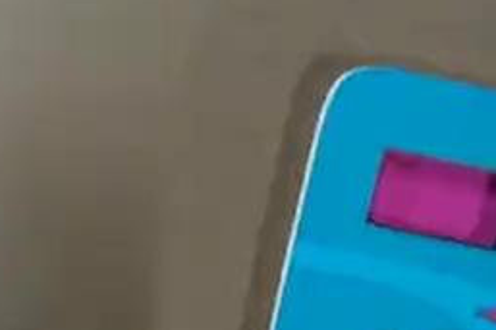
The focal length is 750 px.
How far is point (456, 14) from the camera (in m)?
0.133
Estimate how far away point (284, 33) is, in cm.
13.6
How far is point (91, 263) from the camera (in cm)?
14.8
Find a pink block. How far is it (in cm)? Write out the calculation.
Location: (427, 197)
Edge pixels: (435, 236), (451, 162)
Size in pixels = sqrt((451 - 435)^2 + (236 - 162)^2) = 76 px
Real size ≈ 1.4 cm
Depth = focal length * real size / size in pixels = 750 * 1.4 / 76 = 13.8 cm
